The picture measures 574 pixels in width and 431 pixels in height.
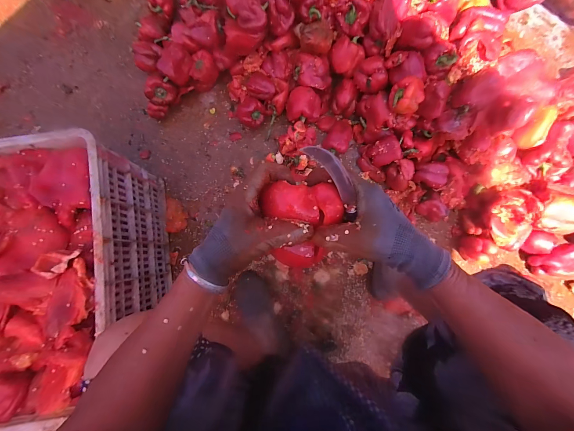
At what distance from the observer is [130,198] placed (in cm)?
58.3

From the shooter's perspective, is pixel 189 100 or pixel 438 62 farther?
pixel 189 100

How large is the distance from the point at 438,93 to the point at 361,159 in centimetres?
24.4

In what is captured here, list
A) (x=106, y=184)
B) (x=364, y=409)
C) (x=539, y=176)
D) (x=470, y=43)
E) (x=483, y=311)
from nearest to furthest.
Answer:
(x=483, y=311), (x=364, y=409), (x=106, y=184), (x=470, y=43), (x=539, y=176)

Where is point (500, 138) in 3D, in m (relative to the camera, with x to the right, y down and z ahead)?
(0.587, -0.210, 0.681)

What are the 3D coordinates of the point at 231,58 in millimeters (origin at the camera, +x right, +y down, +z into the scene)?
(-161, -457, 727)

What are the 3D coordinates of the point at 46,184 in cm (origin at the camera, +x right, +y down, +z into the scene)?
(-44.2, -5.7, 45.8)

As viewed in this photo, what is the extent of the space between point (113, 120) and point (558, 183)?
1.320 meters

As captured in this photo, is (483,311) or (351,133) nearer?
(483,311)

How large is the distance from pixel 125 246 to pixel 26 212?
0.564ft

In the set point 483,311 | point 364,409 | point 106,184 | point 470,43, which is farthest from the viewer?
point 470,43

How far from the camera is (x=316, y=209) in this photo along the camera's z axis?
27.2 cm

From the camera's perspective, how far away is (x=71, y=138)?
486mm

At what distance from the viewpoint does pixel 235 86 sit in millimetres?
753

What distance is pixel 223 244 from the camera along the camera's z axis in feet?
0.851

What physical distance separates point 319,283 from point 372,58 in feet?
2.125

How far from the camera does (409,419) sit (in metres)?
0.329

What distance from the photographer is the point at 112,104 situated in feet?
2.669

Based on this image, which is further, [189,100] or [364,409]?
[189,100]

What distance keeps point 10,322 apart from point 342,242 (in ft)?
1.932

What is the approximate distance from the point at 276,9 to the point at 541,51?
951 mm

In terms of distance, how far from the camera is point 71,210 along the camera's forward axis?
46.3cm

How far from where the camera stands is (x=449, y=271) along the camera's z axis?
9.38 inches
